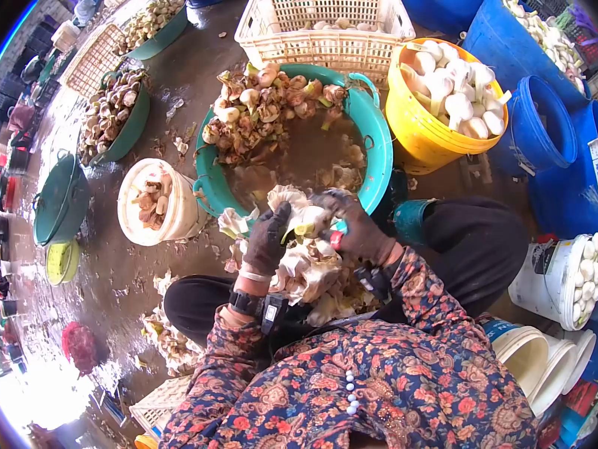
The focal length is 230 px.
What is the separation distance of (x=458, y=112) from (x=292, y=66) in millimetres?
499

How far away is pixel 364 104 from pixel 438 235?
40.7cm

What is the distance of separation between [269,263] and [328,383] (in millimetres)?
218

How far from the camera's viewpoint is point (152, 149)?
2.717 feet

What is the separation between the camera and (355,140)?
0.655 m

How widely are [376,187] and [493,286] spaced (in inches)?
14.90

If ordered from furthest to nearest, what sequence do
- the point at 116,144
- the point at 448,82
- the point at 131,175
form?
the point at 116,144, the point at 131,175, the point at 448,82

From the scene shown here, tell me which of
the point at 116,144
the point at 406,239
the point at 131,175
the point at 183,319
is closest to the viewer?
the point at 183,319

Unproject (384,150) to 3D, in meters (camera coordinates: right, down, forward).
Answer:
(0.220, -0.193, 0.552)

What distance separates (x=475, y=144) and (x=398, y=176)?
306 millimetres

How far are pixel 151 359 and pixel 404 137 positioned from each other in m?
1.366

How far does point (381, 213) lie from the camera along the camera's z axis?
626 mm

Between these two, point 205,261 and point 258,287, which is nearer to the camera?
point 258,287

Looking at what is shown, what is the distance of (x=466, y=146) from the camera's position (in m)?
0.354

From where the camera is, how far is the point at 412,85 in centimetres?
37.8

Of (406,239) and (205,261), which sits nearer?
(406,239)

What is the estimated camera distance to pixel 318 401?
0.165 m

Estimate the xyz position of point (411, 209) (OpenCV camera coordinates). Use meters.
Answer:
(0.257, -0.034, 0.481)

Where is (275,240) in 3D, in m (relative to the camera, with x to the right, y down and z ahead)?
(-0.039, 0.026, 0.374)

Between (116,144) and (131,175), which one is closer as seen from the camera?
(131,175)

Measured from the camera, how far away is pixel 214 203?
58.2 cm

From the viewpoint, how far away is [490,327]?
0.429m

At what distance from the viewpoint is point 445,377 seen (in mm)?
152
